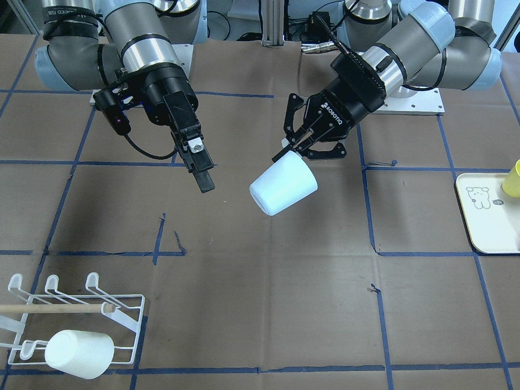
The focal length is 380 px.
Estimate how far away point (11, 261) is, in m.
0.82
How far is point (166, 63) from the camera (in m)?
0.54
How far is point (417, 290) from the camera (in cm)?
83.1
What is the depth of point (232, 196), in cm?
92.7
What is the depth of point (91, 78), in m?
0.64
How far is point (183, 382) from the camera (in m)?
0.72
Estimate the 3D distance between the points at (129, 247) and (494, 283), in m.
0.82
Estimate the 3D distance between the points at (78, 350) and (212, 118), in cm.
65.2
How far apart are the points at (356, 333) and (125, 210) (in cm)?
59.8
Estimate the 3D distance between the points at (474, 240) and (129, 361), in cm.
79.2
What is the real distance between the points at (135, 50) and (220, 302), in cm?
50.7
